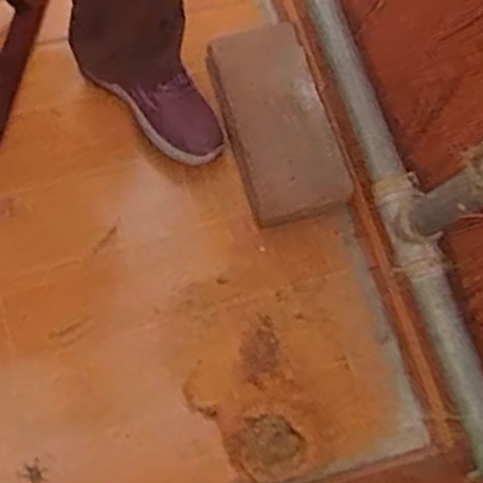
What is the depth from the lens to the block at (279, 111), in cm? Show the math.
Edges: (251, 28), (310, 216)
True size across the line of sight ≈ 24.6 cm
Size in the image = sqrt((310 - 251)^2 + (216 - 28)^2) = 197 px
Focal length ≈ 690 px
Distance = focal length * true size / size in the image = 690 * 24.6 / 197 = 86.2 cm
